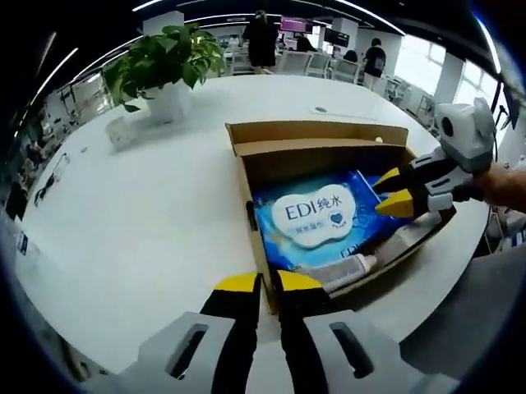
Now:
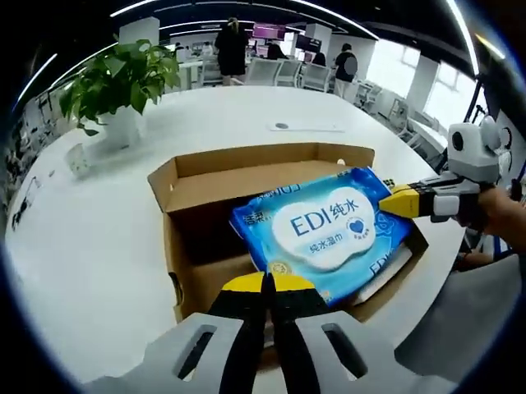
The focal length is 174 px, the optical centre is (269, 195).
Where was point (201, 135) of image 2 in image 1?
[247, 113]
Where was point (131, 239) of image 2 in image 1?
[180, 197]
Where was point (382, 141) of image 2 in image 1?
[412, 132]
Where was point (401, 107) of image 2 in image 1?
[429, 104]
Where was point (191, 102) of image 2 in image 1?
[229, 87]
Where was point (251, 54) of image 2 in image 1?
[279, 47]
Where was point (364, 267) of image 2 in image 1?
moved
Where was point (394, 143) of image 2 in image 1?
[422, 134]
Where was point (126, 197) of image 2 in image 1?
[173, 162]
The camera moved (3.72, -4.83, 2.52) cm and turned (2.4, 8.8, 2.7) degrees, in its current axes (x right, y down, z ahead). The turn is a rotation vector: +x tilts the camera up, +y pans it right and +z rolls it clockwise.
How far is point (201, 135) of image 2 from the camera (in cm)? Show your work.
In image 1: (247, 113)
Lens distortion: too large to triangulate
Estimated depth ≈ 41.7 cm
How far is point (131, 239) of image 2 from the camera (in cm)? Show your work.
In image 1: (180, 197)
Lens distortion: too large to triangulate
Estimated depth ≈ 20.4 cm
